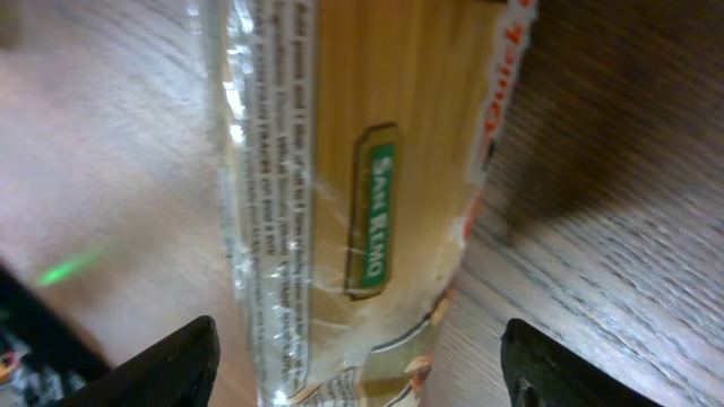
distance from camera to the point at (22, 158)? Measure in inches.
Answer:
9.2 inches
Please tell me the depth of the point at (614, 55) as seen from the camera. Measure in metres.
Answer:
0.080 metres
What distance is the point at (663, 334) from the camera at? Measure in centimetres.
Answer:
10.0 centimetres
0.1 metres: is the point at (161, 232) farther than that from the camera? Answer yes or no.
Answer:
Yes
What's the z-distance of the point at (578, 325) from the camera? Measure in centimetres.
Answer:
11.0 centimetres
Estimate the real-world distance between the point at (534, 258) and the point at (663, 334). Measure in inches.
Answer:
1.5 inches
